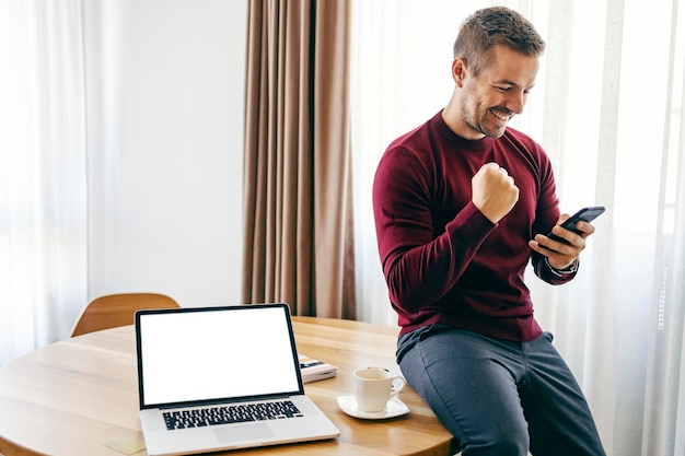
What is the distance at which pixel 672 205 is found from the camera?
6.22 ft

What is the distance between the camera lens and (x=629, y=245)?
77.9 inches

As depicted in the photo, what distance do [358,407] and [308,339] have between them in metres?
0.59

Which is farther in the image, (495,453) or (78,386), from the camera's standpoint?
(78,386)

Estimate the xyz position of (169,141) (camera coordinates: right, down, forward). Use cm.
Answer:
(-83, -41, 310)

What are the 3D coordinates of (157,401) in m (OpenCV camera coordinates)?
(-0.34, 0.32, 1.21)

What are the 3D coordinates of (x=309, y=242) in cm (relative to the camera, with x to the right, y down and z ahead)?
(-13, 6, 253)

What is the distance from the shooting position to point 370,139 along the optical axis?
8.13 ft

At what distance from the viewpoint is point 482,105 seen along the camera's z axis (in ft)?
4.76

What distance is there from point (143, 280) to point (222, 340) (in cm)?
206

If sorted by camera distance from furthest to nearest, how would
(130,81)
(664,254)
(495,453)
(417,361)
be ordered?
(130,81) > (664,254) > (417,361) > (495,453)

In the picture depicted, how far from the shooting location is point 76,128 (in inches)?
123

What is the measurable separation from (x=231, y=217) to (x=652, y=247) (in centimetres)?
175

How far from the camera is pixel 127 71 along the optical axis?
3180 millimetres

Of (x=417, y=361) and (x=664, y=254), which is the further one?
(x=664, y=254)

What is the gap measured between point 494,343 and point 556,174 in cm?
86

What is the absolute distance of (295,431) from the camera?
1.12m

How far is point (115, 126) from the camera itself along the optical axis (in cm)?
322

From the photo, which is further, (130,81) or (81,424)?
(130,81)

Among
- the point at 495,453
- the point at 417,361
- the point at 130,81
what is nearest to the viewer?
the point at 495,453

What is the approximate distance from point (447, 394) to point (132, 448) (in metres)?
0.57

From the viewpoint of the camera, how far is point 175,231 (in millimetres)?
3119

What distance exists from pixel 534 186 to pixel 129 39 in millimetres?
2300
